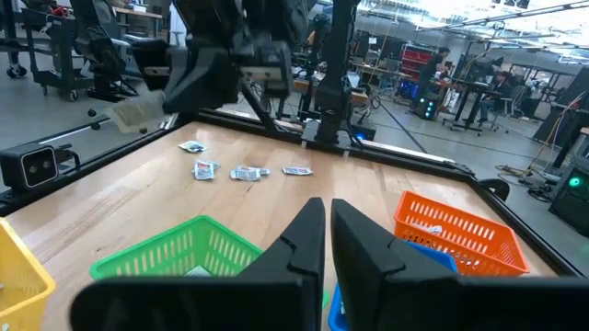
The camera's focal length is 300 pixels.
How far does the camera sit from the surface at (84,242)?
33.9 centimeters

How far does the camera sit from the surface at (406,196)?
48.3 centimeters

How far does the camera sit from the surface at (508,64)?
384.3 centimeters

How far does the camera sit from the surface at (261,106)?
82.4 centimeters

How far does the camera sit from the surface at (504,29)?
371.7 centimeters

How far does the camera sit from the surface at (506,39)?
374.2 centimeters

